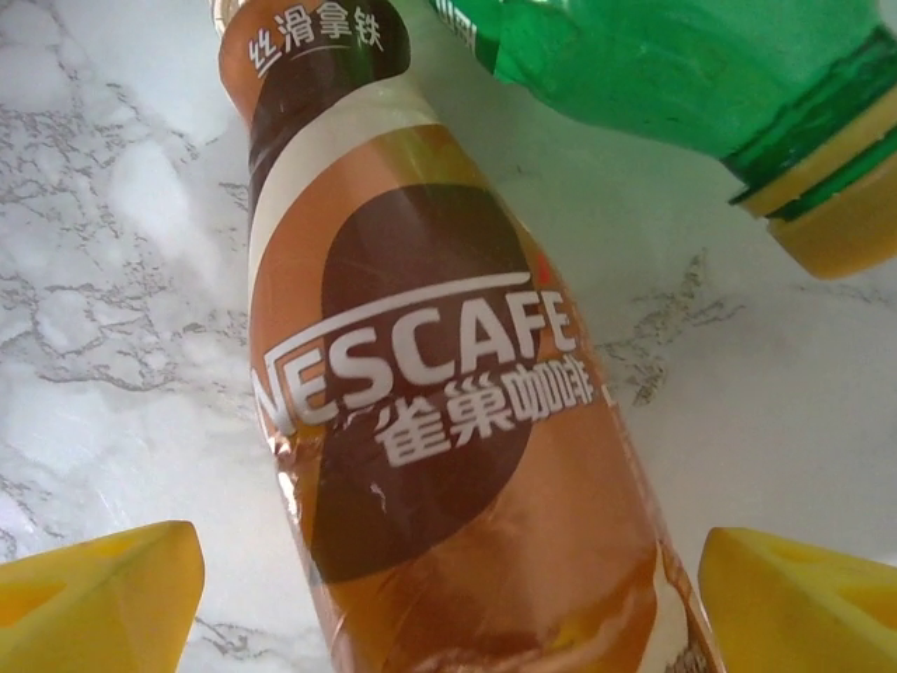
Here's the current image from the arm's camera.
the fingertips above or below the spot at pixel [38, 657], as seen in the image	above
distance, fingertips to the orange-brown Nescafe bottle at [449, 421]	1.4 in
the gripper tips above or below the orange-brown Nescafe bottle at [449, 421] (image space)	below
